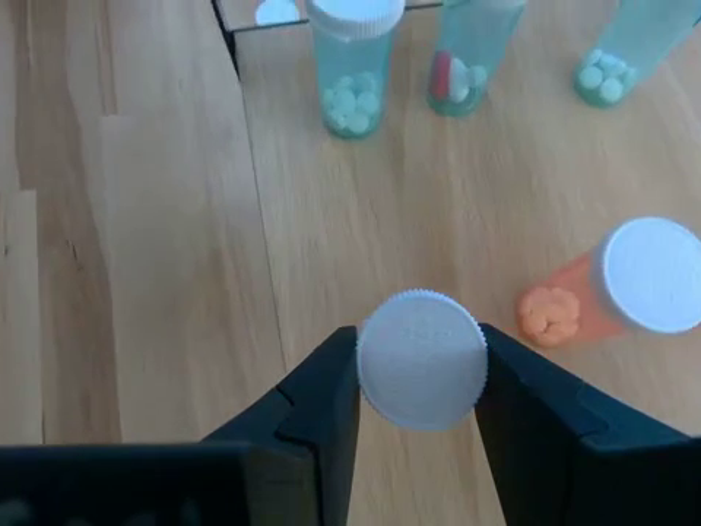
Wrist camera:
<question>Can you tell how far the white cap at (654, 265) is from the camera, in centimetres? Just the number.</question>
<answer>10.4</answer>
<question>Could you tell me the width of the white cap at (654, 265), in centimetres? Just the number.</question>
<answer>2.6</answer>
